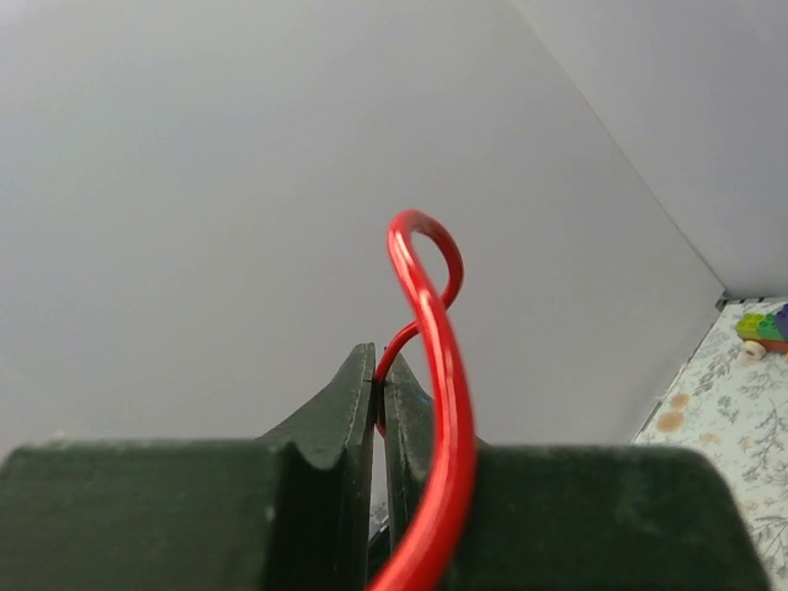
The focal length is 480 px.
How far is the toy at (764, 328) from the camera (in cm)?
69.5
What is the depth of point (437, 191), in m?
0.677
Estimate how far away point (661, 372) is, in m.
0.784
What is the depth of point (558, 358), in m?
0.722
